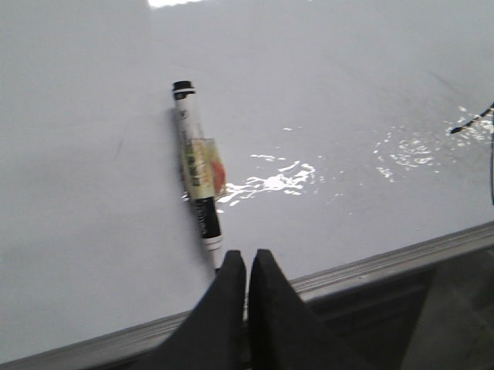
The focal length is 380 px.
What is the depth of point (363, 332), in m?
0.463
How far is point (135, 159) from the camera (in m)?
0.268
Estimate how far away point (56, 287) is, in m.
0.256
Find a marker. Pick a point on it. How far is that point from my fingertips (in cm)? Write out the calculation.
Where the fingertips would meet: at (246, 277), depth: about 11.6 cm
Marker: at (196, 165), depth: about 24.9 cm
Forward = object depth - fingertip depth = 24.9 - 11.6 = 13.3 cm
Right of the fingertips: about -3.3 cm
Down from the fingertips: about -3.6 cm
Total distance = sqrt(forward^2 + right^2 + down^2) = sqrt(13.3^2 + (-3.3)^2 + (-3.6)^2) = 14.2 cm
